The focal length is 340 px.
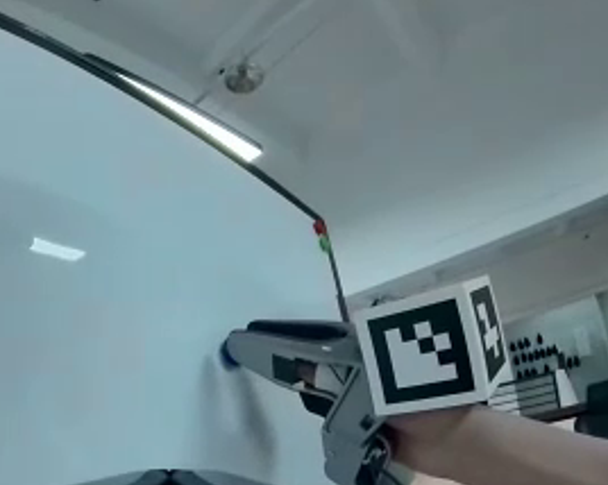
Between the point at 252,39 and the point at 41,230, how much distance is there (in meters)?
2.651

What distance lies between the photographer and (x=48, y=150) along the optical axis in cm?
21.1

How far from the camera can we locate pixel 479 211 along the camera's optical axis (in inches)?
109.28

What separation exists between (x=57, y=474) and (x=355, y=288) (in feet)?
9.816

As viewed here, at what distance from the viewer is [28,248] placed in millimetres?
169

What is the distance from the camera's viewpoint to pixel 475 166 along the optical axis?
293.3 cm

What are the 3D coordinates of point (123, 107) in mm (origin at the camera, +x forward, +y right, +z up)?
(312, -173, 146)

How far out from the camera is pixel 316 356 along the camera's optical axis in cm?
23.8

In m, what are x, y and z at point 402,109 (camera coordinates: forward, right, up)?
(3.260, 0.932, 1.207)

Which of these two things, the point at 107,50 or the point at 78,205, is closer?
the point at 78,205

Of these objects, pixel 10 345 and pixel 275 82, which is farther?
pixel 275 82

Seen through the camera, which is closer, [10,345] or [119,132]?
[10,345]

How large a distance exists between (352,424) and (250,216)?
0.303m

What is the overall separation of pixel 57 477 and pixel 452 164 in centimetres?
331.4

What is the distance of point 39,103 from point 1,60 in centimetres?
5.3

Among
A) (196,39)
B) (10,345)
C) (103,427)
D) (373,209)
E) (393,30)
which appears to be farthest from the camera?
(373,209)

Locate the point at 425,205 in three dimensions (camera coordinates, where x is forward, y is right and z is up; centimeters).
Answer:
(303.7, 102.2, 32.2)

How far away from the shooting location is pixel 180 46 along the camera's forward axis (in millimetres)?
2242

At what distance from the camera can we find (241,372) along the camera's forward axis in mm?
316

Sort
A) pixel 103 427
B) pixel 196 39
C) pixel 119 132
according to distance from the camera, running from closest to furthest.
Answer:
pixel 103 427
pixel 119 132
pixel 196 39

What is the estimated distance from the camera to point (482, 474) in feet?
0.648

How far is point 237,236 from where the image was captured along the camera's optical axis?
1.328 feet

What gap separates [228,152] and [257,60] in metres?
1.583
